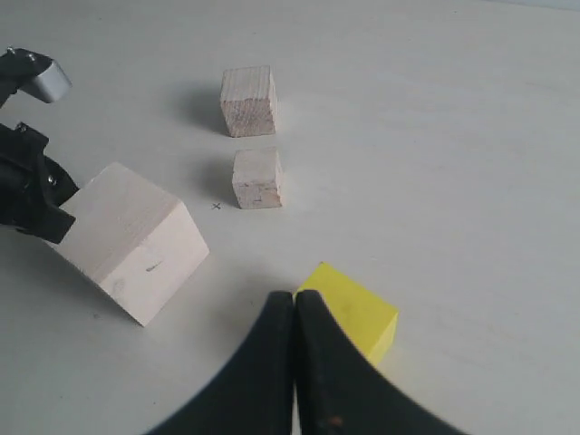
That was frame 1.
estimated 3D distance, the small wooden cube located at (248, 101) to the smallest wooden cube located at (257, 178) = 8.9 cm
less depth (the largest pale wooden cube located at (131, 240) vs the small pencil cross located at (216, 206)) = The largest pale wooden cube
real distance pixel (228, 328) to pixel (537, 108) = 35.6 cm
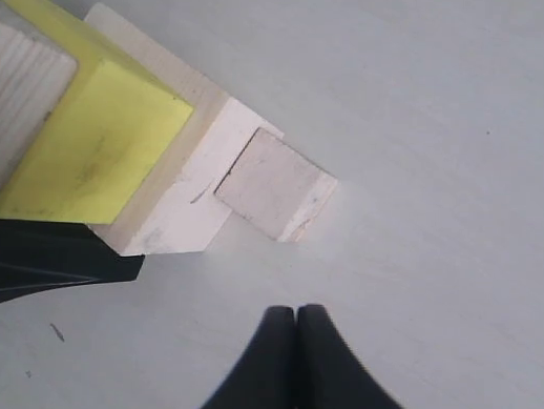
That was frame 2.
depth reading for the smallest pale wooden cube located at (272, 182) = 23.9 cm
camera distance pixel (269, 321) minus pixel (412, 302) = -14.8 cm
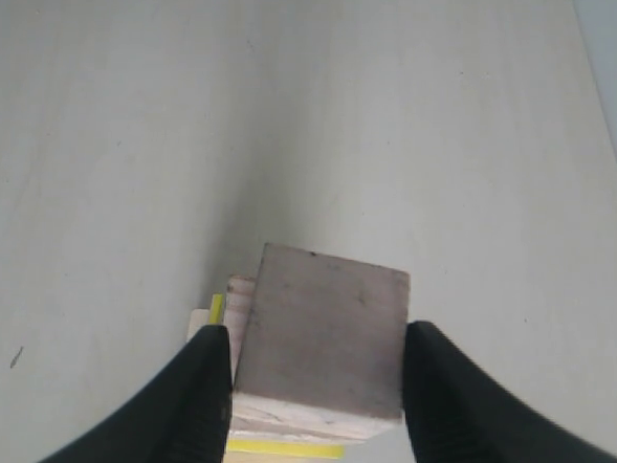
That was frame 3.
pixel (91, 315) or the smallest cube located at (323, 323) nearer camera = The smallest cube located at (323, 323)
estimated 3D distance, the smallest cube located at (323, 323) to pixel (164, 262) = 27.1 cm
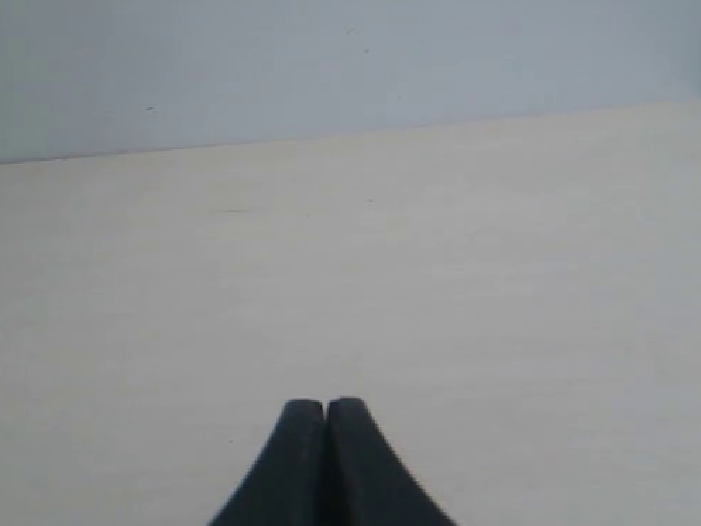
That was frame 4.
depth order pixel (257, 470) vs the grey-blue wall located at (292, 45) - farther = The grey-blue wall located at (292, 45)
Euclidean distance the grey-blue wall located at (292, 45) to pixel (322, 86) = 4.7 cm
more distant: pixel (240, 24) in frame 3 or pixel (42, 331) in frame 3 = Pixel (240, 24) in frame 3
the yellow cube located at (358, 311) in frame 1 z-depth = 28.1 cm
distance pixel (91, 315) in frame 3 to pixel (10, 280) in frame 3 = 5.8 cm
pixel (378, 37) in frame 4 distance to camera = 62.0 cm
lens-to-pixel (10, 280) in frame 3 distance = 34.5 cm
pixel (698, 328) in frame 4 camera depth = 41.8 cm
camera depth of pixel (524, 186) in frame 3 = 46.3 cm
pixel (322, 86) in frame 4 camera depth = 64.3 cm
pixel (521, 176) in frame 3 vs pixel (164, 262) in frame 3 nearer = Pixel (164, 262) in frame 3
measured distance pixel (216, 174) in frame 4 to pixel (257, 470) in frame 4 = 55.2 cm
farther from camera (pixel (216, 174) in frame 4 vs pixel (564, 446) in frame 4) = Pixel (216, 174) in frame 4
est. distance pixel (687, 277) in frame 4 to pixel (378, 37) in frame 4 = 32.5 cm
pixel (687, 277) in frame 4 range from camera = 46.0 cm
